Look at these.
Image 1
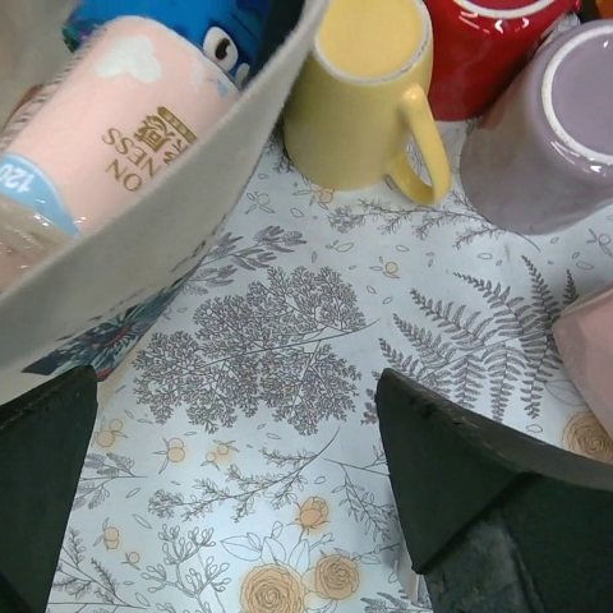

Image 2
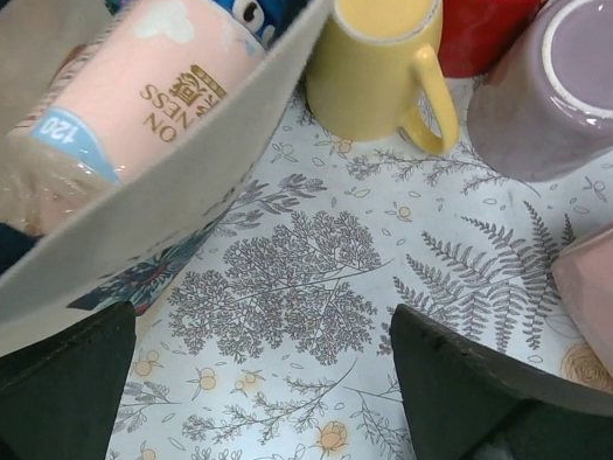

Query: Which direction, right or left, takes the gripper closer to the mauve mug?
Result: right
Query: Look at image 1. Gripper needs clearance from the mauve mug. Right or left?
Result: left
